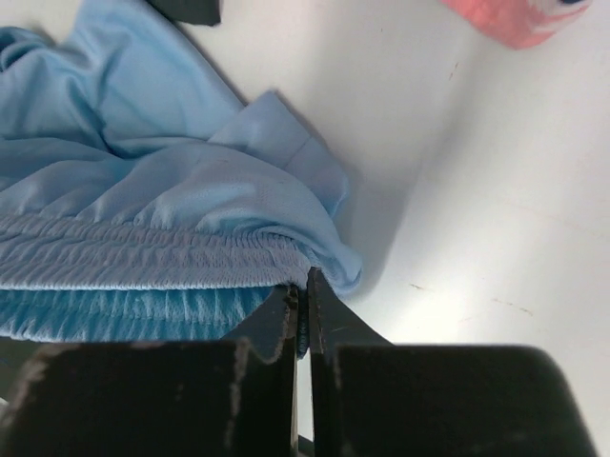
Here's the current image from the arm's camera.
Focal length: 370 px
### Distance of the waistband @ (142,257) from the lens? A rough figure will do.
15 cm

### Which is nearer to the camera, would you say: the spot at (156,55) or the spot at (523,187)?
the spot at (523,187)

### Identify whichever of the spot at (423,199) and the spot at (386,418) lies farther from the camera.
the spot at (423,199)

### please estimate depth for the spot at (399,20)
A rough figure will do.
20 cm

